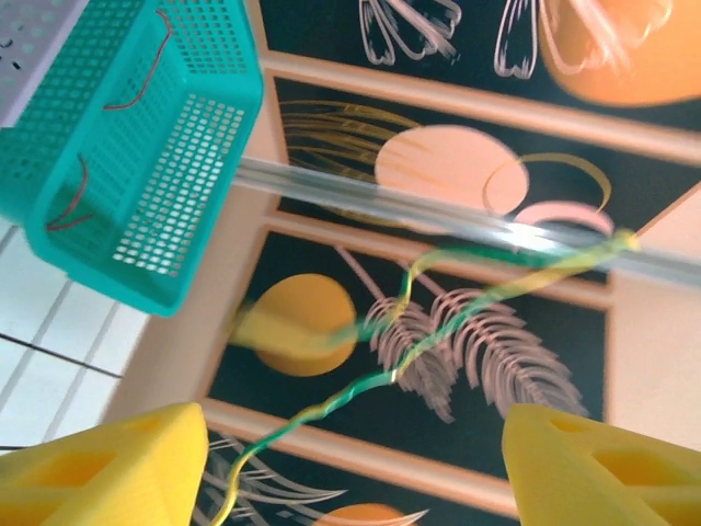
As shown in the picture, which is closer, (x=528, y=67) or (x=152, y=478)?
(x=152, y=478)

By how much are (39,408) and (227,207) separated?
1.457ft

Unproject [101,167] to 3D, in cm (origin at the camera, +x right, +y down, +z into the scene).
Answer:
(-27.4, -10.9, 47.6)

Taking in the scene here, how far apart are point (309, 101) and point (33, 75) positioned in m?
0.409

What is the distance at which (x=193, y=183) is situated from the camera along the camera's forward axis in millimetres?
564

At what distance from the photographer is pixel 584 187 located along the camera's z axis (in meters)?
0.654

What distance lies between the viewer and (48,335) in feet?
1.533

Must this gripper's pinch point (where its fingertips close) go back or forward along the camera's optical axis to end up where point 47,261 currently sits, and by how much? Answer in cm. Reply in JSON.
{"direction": "forward", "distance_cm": 21.3}

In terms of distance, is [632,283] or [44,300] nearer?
[44,300]

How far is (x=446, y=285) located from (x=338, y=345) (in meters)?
0.214

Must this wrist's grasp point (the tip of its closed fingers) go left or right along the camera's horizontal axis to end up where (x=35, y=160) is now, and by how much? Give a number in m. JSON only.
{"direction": "left", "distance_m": 0.229}

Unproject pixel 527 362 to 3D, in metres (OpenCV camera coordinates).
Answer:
(0.290, 0.157, 0.699)

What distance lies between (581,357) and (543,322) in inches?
3.07

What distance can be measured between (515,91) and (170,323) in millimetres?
623

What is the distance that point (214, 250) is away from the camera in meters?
0.779

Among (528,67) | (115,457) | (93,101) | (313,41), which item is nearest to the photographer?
(115,457)

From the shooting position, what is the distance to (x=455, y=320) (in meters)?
0.729

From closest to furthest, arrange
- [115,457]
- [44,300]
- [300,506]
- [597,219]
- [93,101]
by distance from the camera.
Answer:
[115,457] → [93,101] → [44,300] → [300,506] → [597,219]

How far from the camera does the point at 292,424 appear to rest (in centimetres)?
66.4

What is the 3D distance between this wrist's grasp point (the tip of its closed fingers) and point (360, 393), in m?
0.612

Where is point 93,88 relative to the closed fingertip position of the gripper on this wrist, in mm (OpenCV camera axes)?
(-189, -165, 223)

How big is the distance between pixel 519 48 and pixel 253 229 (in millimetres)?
516

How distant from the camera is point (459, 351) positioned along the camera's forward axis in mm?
708

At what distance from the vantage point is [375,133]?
670 millimetres

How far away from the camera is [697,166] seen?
0.562 m

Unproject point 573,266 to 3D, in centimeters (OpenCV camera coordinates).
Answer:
(40.1, 0.2, 76.8)

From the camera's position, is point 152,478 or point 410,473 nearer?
point 152,478
